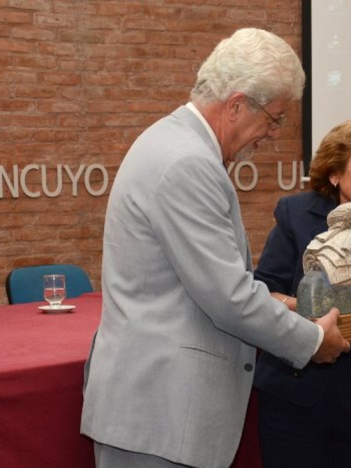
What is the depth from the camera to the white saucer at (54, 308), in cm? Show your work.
Edge pixels: (38, 308), (75, 308)
True size across the view ≈ 13.1 cm
Size in the image = 75 - 38 = 37 px
Focal length ≈ 960 px
Depth = focal length · true size / size in the image = 960 · 13.1 / 37 = 339.9 cm
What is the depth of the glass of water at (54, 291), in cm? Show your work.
Edge pixels: (54, 274), (54, 305)
True size across the view ≈ 11.4 cm
Size in the image = 305 - 274 = 31 px
Depth = focal length · true size / size in the image = 960 · 11.4 / 31 = 353.0 cm
